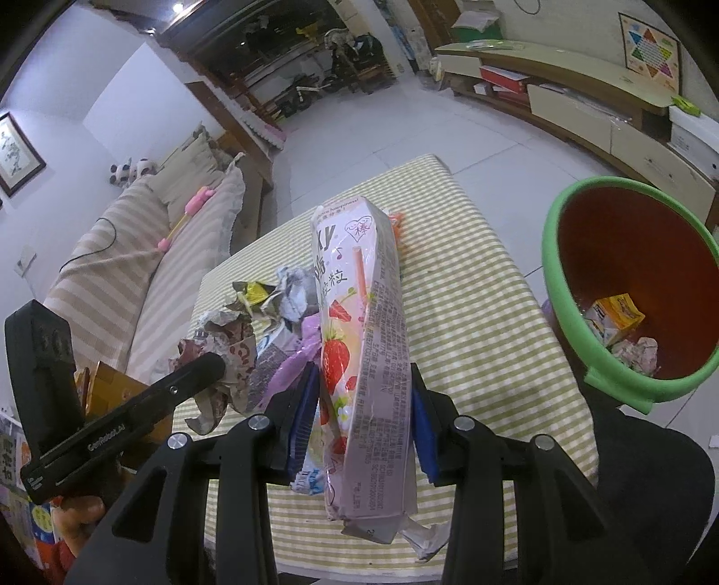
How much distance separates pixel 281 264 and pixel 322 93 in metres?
4.270

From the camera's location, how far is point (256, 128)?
2275mm

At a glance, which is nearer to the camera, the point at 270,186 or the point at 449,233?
the point at 449,233

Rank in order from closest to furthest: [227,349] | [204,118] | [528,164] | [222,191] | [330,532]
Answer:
[227,349]
[330,532]
[528,164]
[222,191]
[204,118]

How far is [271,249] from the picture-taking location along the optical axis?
1.555 ft

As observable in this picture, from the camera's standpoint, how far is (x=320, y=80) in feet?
10.819

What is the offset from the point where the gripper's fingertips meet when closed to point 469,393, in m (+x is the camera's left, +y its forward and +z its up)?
(-0.091, 0.081, -0.040)

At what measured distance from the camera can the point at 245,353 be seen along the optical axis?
172mm

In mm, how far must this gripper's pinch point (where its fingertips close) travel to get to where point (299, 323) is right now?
165

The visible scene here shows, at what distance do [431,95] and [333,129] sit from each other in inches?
36.13

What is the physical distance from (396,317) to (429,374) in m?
0.140

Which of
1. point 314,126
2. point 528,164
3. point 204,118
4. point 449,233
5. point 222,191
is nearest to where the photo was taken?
point 449,233

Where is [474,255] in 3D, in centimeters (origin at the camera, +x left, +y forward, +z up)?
(-12.3, 27.7, 5.1)

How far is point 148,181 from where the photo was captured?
1306 millimetres

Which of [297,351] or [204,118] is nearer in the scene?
[297,351]

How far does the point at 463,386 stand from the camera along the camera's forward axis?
0.711 feet

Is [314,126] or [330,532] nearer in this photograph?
[330,532]

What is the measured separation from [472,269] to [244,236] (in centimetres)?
106.7

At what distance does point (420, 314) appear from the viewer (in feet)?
0.892

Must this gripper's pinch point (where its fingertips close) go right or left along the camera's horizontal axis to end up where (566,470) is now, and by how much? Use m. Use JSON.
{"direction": "right", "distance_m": 0.056}

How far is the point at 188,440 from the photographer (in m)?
0.065

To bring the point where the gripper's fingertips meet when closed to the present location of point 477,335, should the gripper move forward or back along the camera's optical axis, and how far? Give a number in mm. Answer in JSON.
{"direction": "forward", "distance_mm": 103}

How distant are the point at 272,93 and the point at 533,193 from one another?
169.75 inches

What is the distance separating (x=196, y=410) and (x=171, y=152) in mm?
2014

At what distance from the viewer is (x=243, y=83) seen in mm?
2510

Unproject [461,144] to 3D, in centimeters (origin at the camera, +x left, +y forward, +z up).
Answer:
(-50.9, 116.5, 79.9)

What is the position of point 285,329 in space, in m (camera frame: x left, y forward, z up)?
(0.075, 0.269, -0.026)
